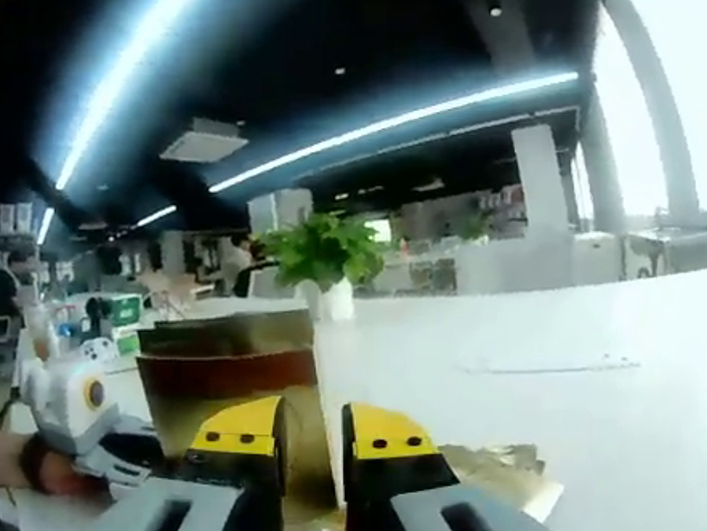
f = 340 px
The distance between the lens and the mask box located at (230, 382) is 194 mm.
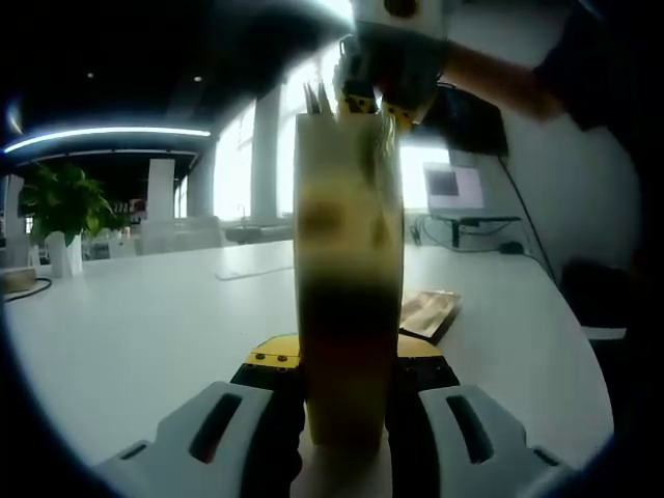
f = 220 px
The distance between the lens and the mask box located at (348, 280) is 70 mm.
